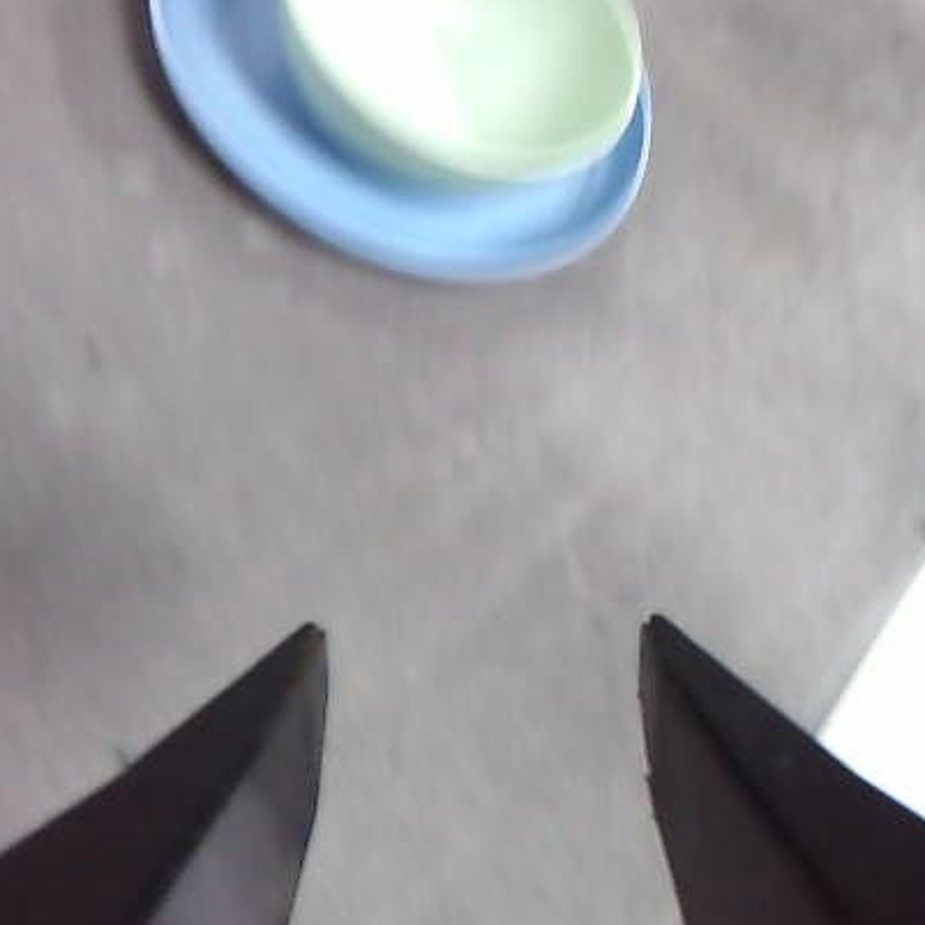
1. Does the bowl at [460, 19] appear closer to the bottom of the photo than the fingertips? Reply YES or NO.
NO
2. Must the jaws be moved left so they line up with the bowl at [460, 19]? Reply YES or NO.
YES
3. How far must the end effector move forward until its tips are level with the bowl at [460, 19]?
roughly 36.4 centimeters
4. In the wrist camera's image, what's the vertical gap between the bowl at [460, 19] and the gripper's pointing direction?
6.7 centimeters up
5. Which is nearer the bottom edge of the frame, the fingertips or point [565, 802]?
point [565, 802]
